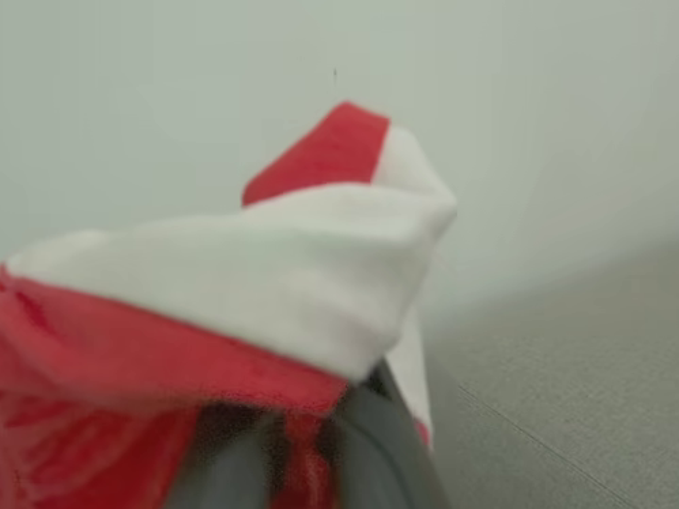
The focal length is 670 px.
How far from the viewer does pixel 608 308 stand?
0.76 metres

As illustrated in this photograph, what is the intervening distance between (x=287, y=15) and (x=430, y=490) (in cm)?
58.9

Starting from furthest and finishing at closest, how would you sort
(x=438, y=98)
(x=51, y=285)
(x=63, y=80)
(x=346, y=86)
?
1. (x=438, y=98)
2. (x=346, y=86)
3. (x=63, y=80)
4. (x=51, y=285)

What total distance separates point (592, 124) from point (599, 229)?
0.593ft

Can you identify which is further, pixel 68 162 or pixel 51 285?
pixel 68 162

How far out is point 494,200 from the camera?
87.3 cm

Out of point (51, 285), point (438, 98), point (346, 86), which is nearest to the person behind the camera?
point (51, 285)

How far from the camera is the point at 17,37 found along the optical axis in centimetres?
47.2

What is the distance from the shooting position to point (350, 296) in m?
0.08

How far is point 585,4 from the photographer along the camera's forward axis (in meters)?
0.84

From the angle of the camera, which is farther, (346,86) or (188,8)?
(346,86)

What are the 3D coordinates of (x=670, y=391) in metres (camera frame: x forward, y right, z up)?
(0.615, 0.294, -0.122)

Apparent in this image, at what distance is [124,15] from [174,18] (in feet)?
0.14

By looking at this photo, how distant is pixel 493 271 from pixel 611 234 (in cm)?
26.9

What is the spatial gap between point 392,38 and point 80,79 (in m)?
0.32

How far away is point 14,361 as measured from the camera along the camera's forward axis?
0.277 ft

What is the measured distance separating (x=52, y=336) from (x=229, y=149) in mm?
547

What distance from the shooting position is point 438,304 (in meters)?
0.85

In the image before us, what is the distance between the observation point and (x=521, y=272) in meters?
0.96

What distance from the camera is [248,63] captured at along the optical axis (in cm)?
59.6

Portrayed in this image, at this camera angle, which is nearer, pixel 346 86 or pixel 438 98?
pixel 346 86

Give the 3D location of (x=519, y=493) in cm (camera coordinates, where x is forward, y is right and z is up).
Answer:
(58.7, 15.4, -20.6)

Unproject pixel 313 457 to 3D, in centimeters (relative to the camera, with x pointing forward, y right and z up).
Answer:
(8.3, -0.3, -2.5)
